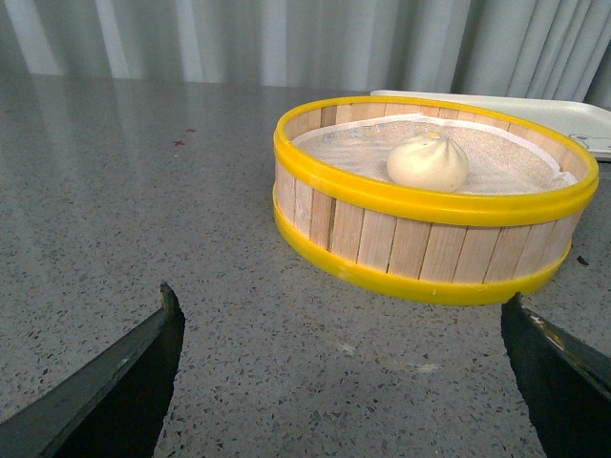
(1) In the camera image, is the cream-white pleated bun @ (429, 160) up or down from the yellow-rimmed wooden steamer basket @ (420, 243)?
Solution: up
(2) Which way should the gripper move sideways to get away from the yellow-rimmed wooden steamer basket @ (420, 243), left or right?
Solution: left
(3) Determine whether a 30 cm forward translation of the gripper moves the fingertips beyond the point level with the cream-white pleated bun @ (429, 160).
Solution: yep
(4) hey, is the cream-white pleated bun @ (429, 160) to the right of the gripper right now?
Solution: yep
